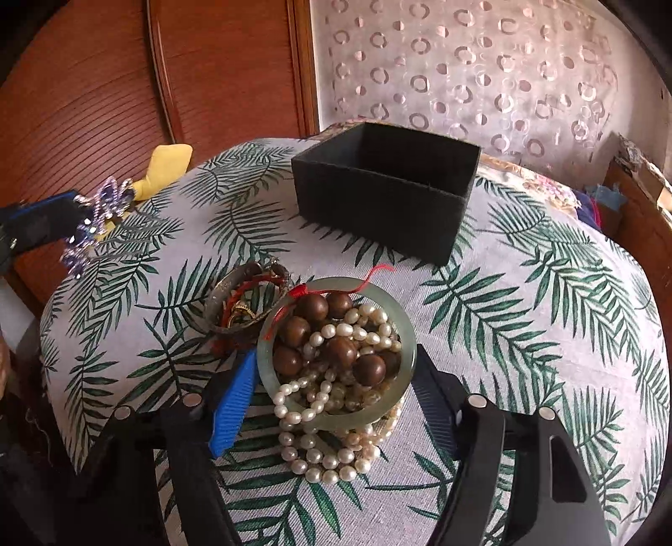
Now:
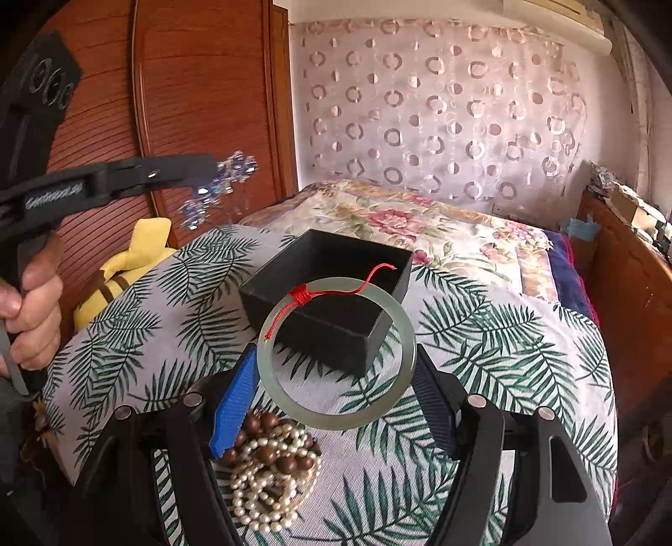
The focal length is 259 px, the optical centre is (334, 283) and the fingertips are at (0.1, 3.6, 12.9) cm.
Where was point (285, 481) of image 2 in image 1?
[364, 398]
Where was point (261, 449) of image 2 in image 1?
[334, 341]
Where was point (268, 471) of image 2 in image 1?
[338, 385]
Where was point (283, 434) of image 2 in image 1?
[362, 318]
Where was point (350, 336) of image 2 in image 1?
[442, 196]
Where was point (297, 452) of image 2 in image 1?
[387, 343]
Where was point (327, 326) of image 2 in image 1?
[409, 185]
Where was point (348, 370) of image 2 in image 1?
[427, 256]
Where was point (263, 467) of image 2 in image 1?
[333, 378]
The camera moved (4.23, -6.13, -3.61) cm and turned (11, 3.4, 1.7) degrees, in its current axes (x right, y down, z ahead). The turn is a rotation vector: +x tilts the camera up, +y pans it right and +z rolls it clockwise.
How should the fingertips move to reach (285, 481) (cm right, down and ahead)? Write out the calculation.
Match in image 1: (364, 398)
Lens distortion: too large to triangulate
Estimated depth ≈ 13.0 cm
Right of the camera ≈ -3.2 cm
Down from the camera ≈ 12.9 cm
Offset = (right, down, depth) − fingertips = (-3.2, 12.9, 13.0) − (0.1, 3.6, 12.9) = (-3.3, 9.3, 0.1) cm
Between the fingers? no
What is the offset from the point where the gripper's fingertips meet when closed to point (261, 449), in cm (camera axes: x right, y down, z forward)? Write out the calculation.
Match in image 1: (334, 341)
Lens distortion: too large to triangulate
Estimated depth ≈ 13.3 cm
Right of the camera ≈ -4.6 cm
Down from the camera ≈ 10.4 cm
Offset = (right, down, depth) − fingertips = (-4.6, 10.4, 13.3) − (0.1, 3.6, 12.9) = (-4.7, 6.8, 0.4) cm
Between the fingers? no
